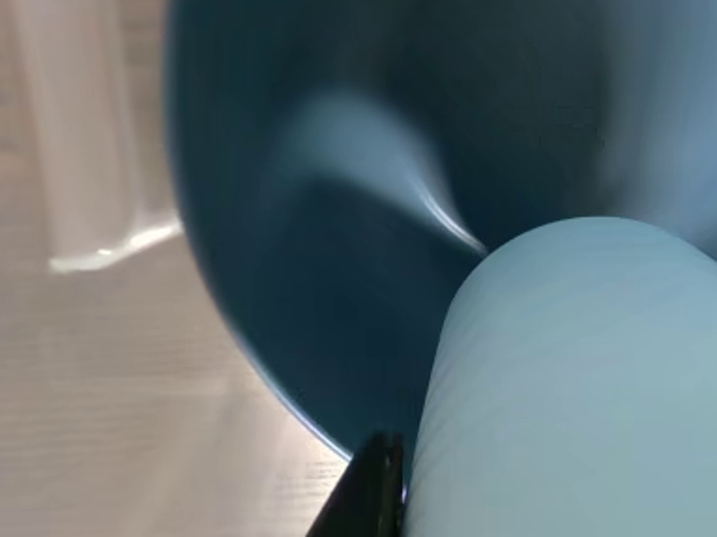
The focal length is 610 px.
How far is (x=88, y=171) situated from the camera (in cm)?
20.1

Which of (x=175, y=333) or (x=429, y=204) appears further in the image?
(x=175, y=333)

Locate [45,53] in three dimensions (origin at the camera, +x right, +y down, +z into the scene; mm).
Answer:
(-96, -66, 190)

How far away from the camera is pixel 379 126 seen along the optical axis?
6.33 inches

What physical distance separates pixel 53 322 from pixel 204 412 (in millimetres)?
61

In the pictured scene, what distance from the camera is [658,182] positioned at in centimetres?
16.7

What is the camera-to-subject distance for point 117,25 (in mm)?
187

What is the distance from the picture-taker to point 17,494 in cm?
24.2

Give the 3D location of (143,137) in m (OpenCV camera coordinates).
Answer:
(-0.068, -0.042, 0.197)

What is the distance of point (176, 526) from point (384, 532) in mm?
206

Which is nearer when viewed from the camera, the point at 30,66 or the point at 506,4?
the point at 506,4

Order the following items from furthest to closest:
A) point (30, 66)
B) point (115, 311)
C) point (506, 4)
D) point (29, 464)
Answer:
point (29, 464) > point (115, 311) > point (30, 66) > point (506, 4)

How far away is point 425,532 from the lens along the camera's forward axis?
64mm

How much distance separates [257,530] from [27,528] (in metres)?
0.089

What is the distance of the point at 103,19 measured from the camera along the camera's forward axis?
0.186m

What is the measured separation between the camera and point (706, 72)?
0.157 meters

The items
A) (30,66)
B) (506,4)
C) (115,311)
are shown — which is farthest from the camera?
(115,311)

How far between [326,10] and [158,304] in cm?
11.9

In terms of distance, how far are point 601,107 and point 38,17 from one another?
0.554ft

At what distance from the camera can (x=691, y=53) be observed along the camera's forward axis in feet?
0.509

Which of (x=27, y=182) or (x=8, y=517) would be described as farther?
(x=8, y=517)

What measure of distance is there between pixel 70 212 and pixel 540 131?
152 mm

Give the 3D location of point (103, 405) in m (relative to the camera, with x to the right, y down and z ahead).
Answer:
(-0.092, 0.049, 0.228)
